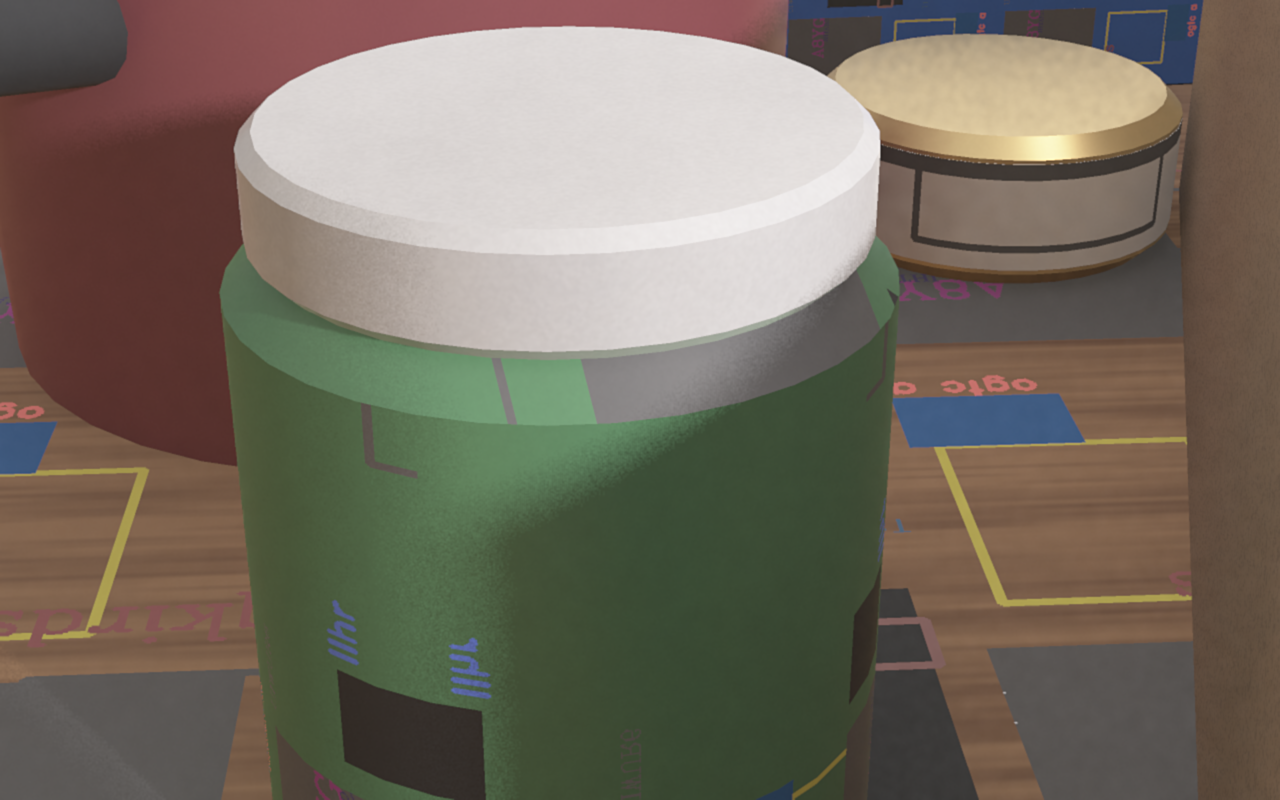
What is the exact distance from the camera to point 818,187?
0.22 meters

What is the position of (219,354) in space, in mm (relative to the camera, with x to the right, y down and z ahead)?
(-77, -8, 365)

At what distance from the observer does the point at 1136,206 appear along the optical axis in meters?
0.45

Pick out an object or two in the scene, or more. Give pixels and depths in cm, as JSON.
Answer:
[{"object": "jar", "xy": [563, 420], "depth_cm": 21.0}]

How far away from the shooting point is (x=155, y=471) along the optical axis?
37.5cm

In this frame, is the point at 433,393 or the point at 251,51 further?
the point at 251,51

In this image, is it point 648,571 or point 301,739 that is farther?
point 301,739

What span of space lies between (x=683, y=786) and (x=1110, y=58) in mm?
303

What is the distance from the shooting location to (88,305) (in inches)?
14.78

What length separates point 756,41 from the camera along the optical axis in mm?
383

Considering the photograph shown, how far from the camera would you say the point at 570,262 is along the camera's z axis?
20.5 cm

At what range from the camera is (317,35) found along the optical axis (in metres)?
0.33

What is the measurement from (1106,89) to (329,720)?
0.953ft

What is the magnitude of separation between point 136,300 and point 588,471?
17.9cm

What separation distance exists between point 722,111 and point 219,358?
0.512 ft

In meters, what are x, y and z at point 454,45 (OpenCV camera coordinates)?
(-0.024, -0.047, 0.262)

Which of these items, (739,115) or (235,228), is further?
(235,228)

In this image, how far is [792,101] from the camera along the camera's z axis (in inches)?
9.53
